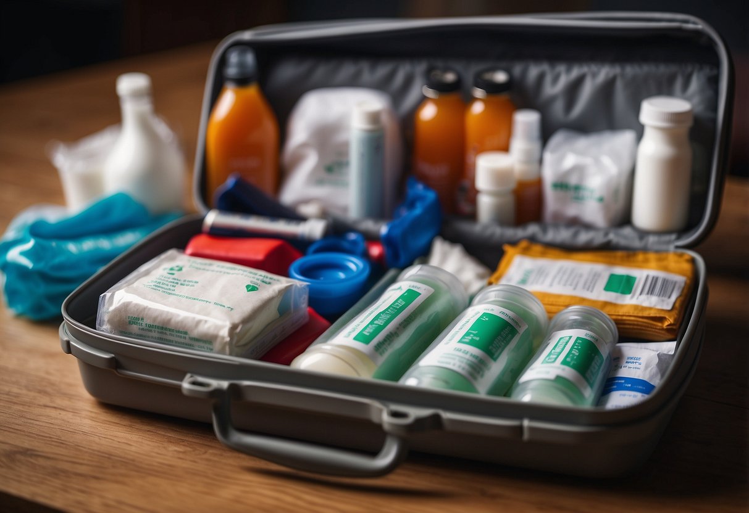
In this picture, how far from the camera is the spot at pixel column 592, row 151 (centimeters)?
=> roughly 86.3 centimetres
Estimate the distance that separates the green-labeled tube at column 390, row 327 and the yellow package at column 605, row 284. Report lengths in centimeters.
=> roughly 16.8 centimetres
Straight-line distance, the spot at pixel column 579, row 439 to the spot at pixel column 584, row 417 (centimeters)?
=> roughly 1.2 centimetres
How much distance separates the camera from the gray suitcase lid (centimeters)?
=> roughly 89.8 centimetres
Give an estimate of the distance between the gray suitcase lid at column 538, row 84 and the white sterile pouch at column 204, row 306. Report lengths in centimeters.
=> roughly 33.2 centimetres
How far off is the orange liquid bottle at column 242, row 129 from whoever took this picture (centimeters)?
=> roughly 91.4 centimetres
